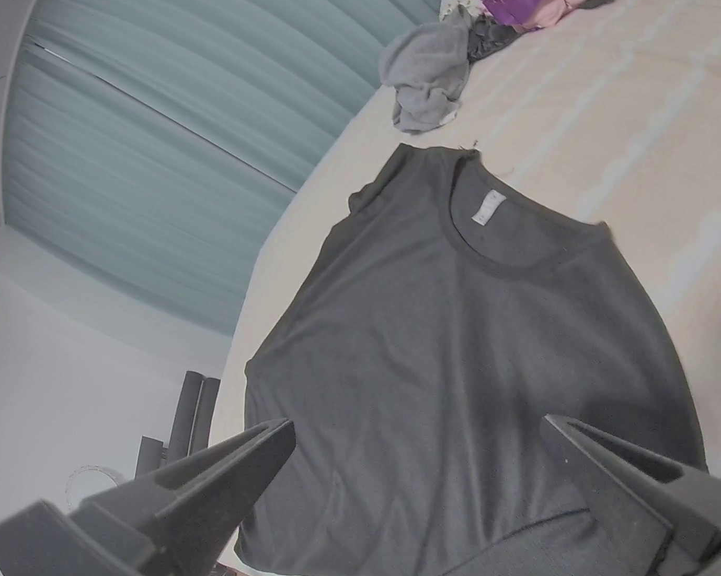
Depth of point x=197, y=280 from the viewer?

83.2 inches.

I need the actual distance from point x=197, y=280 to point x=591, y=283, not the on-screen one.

97.8 inches.

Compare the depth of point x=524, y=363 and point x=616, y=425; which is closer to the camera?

Point x=616, y=425.

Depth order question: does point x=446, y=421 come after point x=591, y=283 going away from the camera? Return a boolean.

True

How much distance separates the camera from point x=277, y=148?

58.6 inches.

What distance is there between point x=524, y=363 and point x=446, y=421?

2.6 inches.

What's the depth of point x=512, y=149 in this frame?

8.4 inches.

